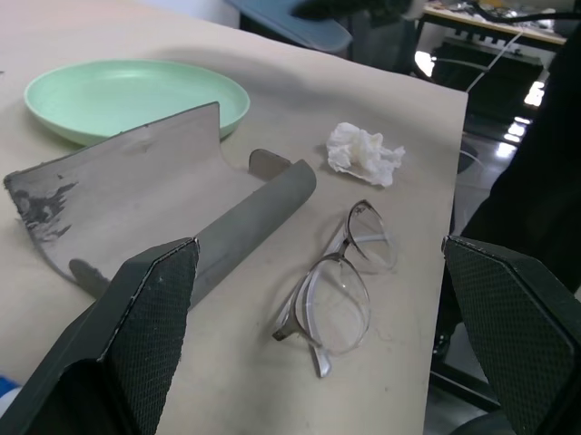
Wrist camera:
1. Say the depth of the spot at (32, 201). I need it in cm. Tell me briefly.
The spot at (32, 201) has a depth from the camera of 17.6 cm.
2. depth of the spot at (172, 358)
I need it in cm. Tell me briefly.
The distance from the camera to the spot at (172, 358) is 8.1 cm.
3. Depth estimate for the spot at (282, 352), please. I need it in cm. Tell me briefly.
The spot at (282, 352) lies at roughly 17.0 cm from the camera.
